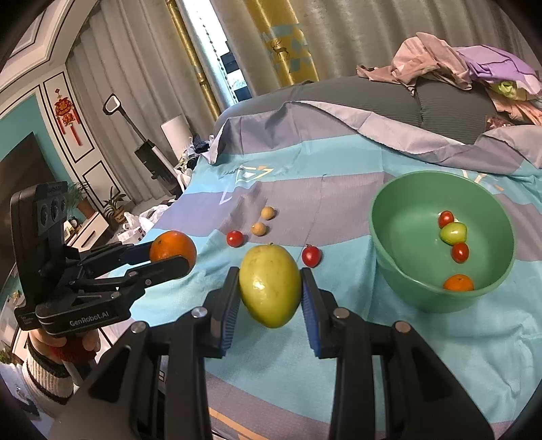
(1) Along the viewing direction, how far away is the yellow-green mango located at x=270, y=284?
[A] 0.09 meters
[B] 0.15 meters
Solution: A
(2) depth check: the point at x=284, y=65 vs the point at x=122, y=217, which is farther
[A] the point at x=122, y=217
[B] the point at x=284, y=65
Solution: A
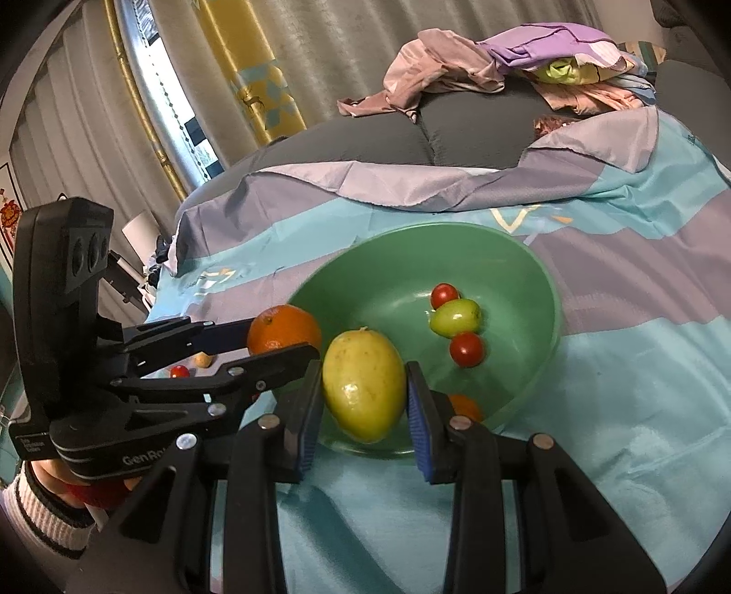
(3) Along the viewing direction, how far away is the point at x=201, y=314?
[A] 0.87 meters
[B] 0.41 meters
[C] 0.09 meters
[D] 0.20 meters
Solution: B
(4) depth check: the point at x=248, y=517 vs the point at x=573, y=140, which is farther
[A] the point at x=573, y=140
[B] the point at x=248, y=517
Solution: A
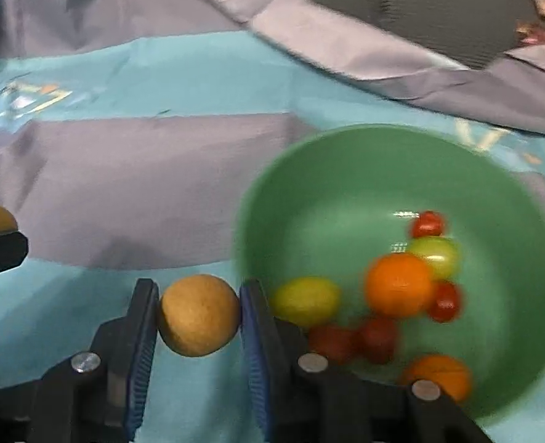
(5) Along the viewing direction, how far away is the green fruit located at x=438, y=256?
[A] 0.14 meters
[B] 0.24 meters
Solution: B
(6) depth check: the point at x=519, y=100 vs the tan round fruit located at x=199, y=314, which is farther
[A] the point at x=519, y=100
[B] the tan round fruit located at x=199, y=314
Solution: A
